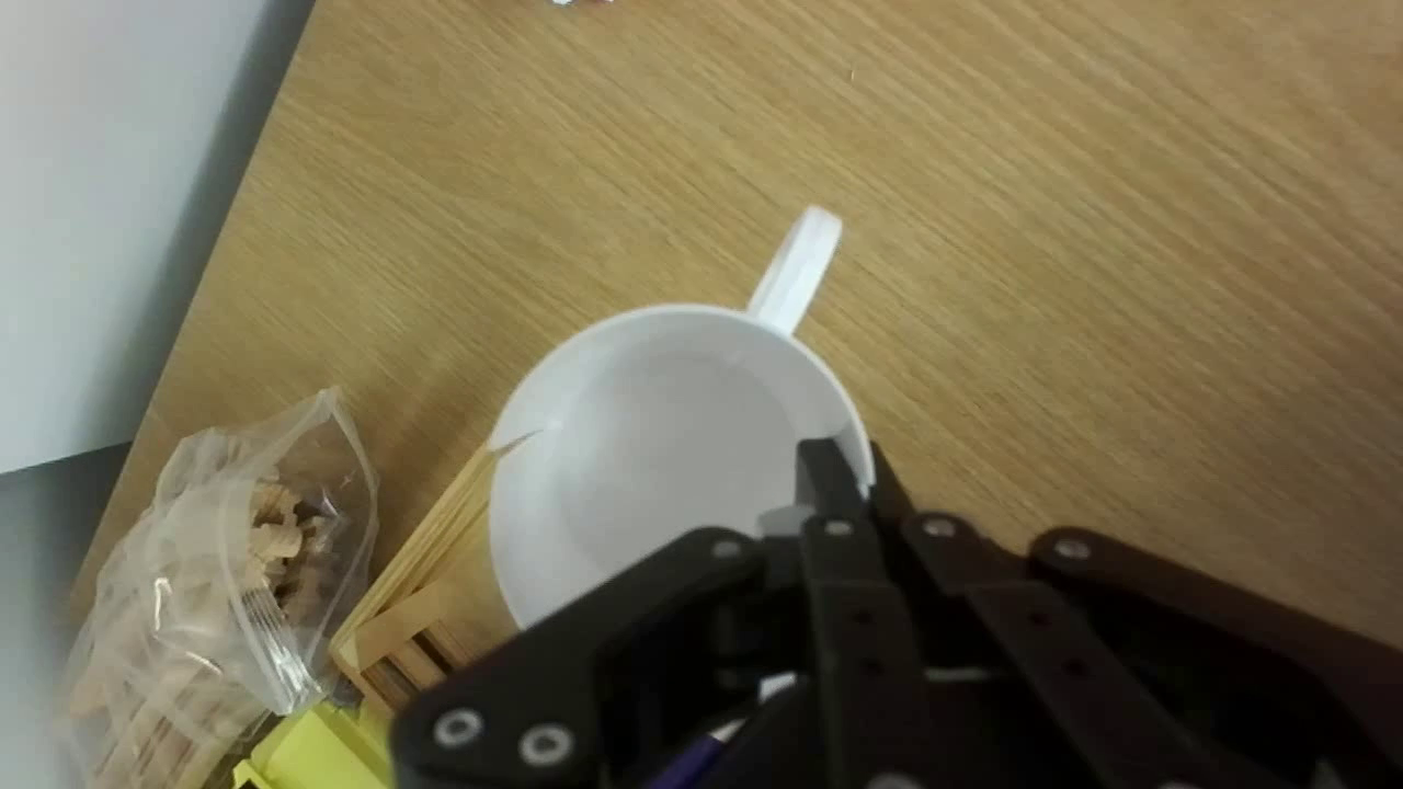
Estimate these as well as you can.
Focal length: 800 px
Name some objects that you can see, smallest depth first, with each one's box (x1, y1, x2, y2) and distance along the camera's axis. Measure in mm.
clear plastic bag: [60, 389, 378, 788], 336 mm
wooden crate: [330, 447, 515, 713], 390 mm

